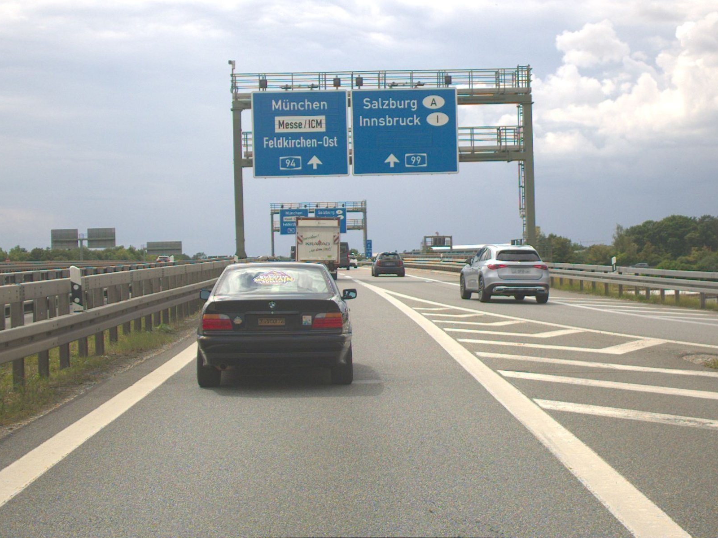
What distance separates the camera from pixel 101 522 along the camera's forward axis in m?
8.66

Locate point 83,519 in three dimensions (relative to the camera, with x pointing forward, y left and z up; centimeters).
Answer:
(885, 158, -143)

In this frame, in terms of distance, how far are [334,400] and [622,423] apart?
328 cm

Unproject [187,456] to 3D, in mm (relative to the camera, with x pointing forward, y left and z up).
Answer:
(11309, 1258, -1372)

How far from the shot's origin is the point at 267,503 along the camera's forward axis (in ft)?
30.6

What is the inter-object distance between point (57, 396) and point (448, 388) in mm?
4157

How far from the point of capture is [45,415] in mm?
14493

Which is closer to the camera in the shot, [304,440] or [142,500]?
[142,500]

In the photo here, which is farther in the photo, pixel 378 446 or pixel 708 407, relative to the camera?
pixel 708 407

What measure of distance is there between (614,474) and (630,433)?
2277mm

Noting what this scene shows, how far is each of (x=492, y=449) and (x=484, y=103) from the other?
6609cm

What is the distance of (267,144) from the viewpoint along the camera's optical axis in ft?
250

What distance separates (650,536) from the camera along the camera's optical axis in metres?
8.16

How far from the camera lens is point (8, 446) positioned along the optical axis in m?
12.1

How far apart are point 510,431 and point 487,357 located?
333 inches

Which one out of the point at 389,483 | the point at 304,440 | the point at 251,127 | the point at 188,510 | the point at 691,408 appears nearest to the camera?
the point at 188,510

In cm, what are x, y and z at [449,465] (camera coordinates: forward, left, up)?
(1095, -64, -139)

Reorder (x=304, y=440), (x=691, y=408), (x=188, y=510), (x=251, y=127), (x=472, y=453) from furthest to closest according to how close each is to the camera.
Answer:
(x=251, y=127) > (x=691, y=408) > (x=304, y=440) > (x=472, y=453) > (x=188, y=510)

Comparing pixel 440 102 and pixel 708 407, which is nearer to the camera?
pixel 708 407

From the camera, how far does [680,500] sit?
9284 millimetres

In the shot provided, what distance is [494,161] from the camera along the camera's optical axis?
77.0 metres

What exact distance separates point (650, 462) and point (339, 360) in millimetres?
4716

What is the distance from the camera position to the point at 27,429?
13.4m
